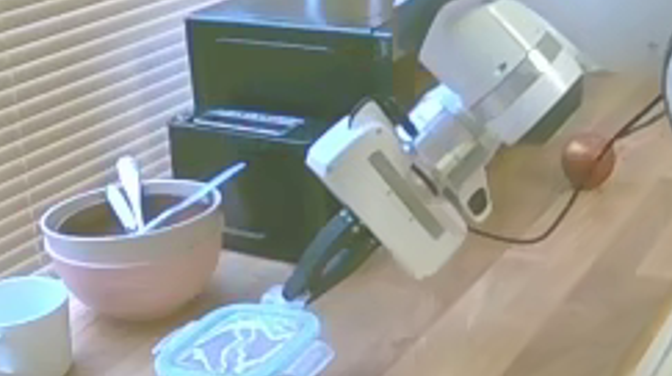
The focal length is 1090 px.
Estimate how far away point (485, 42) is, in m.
0.886
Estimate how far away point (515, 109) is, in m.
0.902
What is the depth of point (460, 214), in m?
1.048
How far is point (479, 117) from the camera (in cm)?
92.7
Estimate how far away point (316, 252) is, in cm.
101.9
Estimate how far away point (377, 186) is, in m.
0.990
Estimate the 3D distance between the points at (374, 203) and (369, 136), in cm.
6.8
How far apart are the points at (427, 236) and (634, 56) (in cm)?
35.2
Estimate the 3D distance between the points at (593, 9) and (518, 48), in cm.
16.3
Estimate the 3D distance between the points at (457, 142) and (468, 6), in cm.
16.4
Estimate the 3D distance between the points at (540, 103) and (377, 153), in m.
0.155
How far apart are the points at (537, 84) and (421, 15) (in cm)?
11.1
